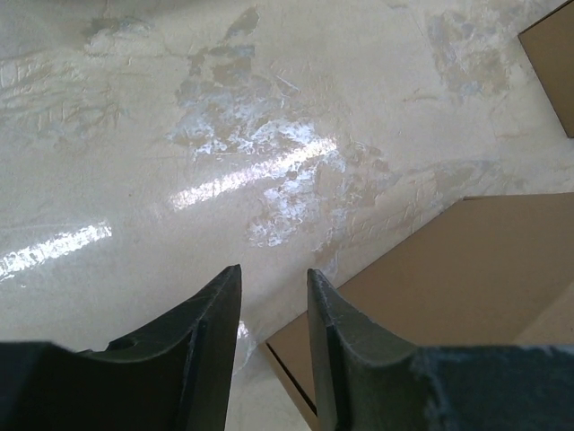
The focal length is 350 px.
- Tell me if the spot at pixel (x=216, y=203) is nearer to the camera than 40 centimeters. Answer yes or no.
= Yes
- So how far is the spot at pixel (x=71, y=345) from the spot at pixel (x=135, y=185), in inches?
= 4.1
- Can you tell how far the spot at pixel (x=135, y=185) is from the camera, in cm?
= 22.4
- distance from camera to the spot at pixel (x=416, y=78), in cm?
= 28.8
